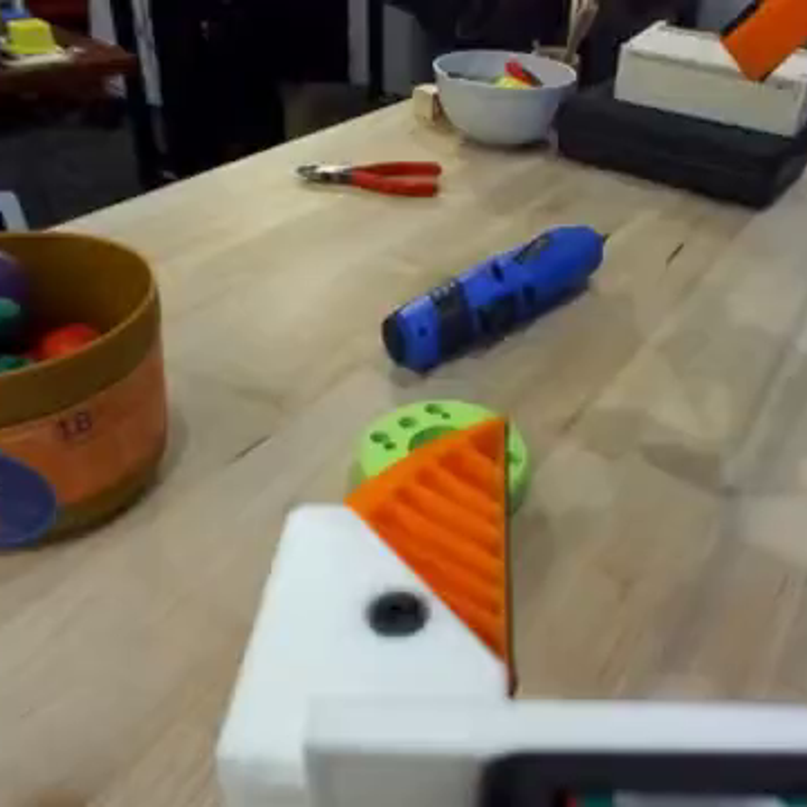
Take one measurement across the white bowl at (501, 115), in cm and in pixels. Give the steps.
True span ≈ 12.7 cm
Opposite edges: (440, 97), (563, 97)
Span in pixels = 563 - 440 = 123 px
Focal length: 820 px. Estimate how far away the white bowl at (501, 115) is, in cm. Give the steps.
Depth = focal length × true span / span in pixels = 820 × 12.7 / 123 = 84.7 cm
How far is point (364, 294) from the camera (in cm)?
59.2
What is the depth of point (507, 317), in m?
0.545
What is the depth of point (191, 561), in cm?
37.4
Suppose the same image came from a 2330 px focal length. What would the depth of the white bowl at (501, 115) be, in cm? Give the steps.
Depth = focal length × true span / span in pixels = 2330 × 12.7 / 123 = 240.6 cm
